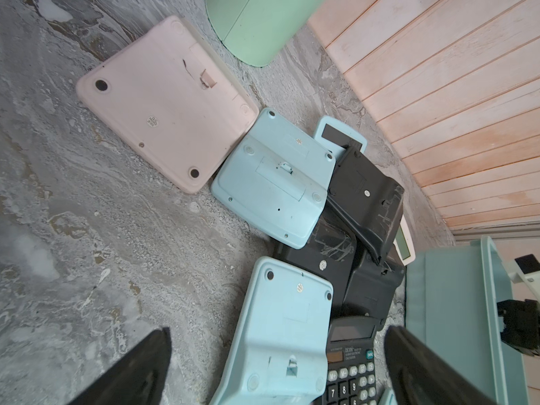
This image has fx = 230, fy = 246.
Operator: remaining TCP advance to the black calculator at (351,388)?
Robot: The black calculator at (351,388): 9.4 centimeters.
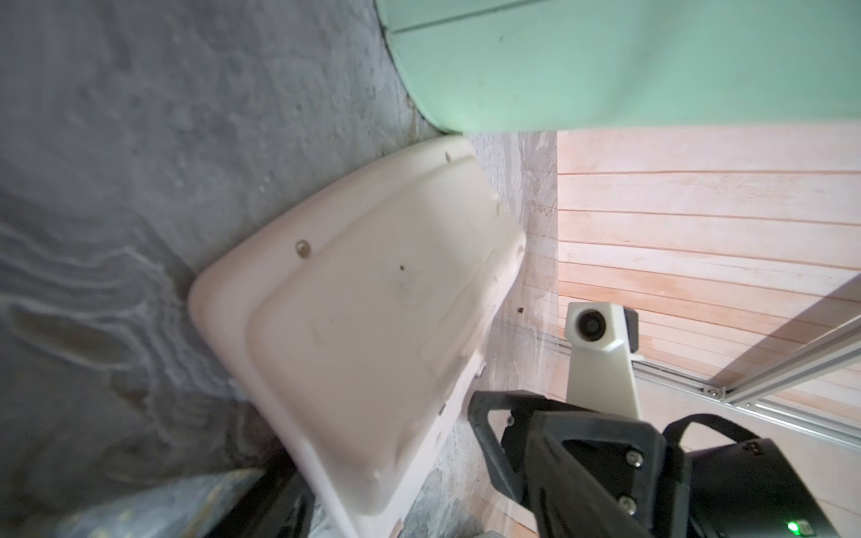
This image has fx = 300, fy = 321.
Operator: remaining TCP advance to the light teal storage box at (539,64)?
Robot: The light teal storage box at (539,64): 2.7 centimeters.
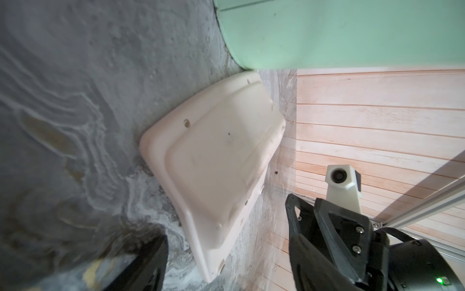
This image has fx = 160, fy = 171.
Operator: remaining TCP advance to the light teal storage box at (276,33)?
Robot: The light teal storage box at (276,33): 4.3 centimeters.
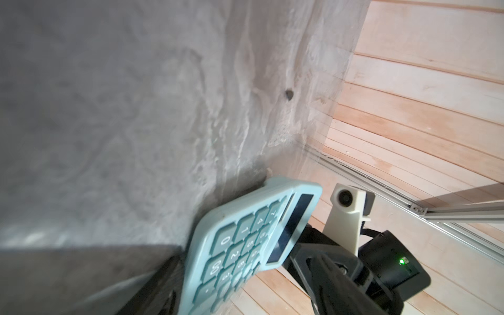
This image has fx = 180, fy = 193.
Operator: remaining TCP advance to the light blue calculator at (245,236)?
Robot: The light blue calculator at (245,236): 1.5 centimeters.
